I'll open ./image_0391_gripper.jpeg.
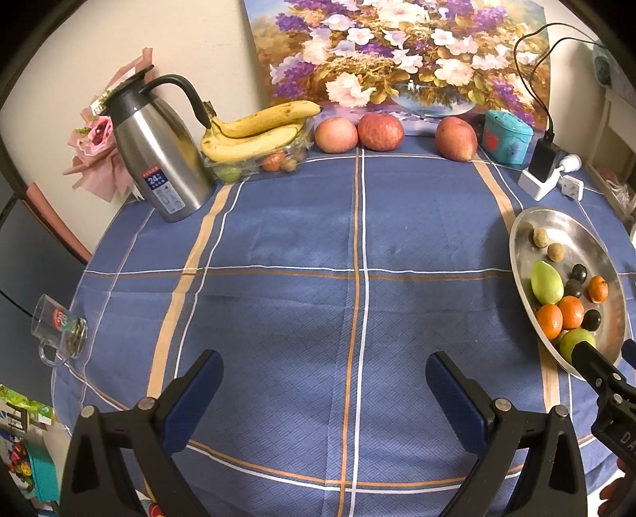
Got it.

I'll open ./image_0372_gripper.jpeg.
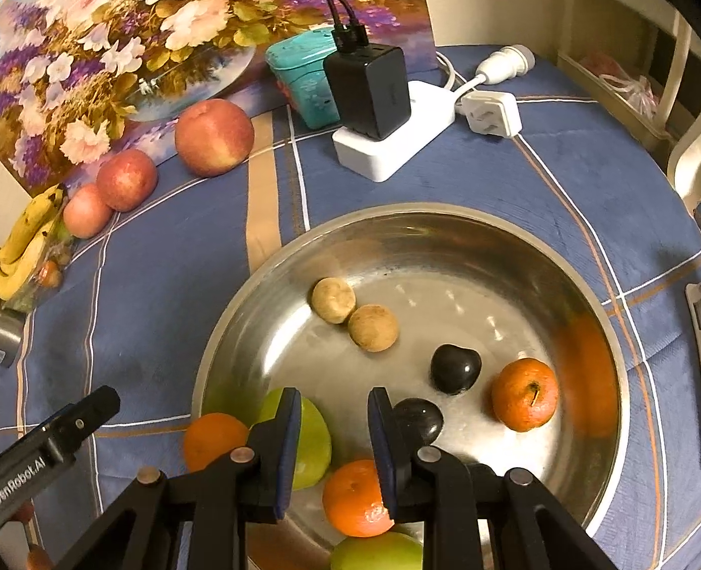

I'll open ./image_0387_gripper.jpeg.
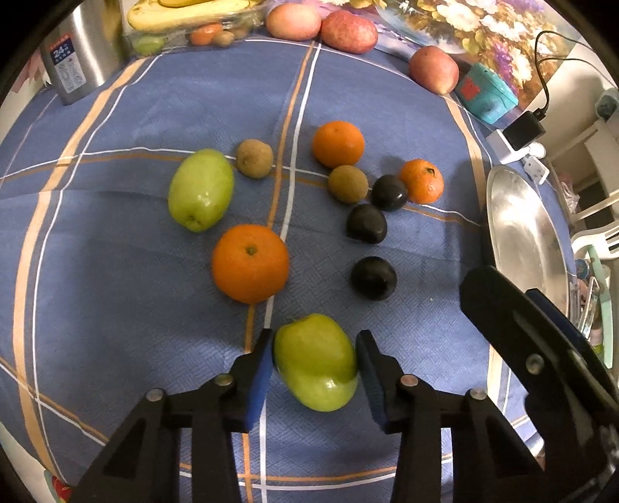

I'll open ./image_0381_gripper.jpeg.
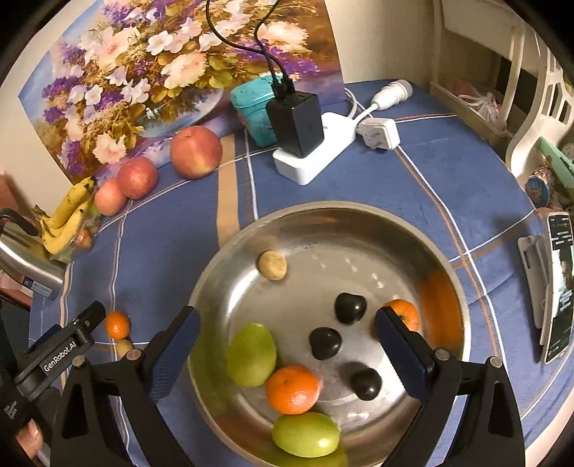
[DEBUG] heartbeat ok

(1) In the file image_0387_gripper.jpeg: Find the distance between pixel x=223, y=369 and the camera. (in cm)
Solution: About 12 centimeters.
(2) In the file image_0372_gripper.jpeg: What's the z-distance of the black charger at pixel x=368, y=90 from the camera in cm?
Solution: About 16 centimeters.
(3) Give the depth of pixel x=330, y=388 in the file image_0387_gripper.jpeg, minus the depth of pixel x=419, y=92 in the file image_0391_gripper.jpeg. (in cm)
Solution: -22 centimeters.
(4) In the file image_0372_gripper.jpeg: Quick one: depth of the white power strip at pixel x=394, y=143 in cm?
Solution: About 21 centimeters.
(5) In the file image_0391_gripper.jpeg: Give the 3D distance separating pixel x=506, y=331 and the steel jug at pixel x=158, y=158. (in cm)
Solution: About 50 centimeters.
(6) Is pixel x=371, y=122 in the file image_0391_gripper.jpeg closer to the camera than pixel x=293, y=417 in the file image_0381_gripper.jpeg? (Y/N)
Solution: N.
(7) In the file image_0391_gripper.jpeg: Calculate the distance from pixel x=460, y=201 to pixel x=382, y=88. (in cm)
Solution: About 25 centimeters.
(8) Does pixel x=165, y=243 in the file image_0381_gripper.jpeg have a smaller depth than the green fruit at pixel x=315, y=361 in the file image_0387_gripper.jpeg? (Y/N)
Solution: N.
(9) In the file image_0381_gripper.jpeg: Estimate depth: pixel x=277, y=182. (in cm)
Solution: About 26 centimeters.
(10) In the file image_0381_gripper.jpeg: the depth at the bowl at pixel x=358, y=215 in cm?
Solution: About 18 centimeters.
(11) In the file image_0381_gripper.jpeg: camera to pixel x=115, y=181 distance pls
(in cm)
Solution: About 30 centimeters.
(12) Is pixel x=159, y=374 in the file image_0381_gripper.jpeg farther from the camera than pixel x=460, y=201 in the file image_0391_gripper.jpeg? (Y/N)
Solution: N.
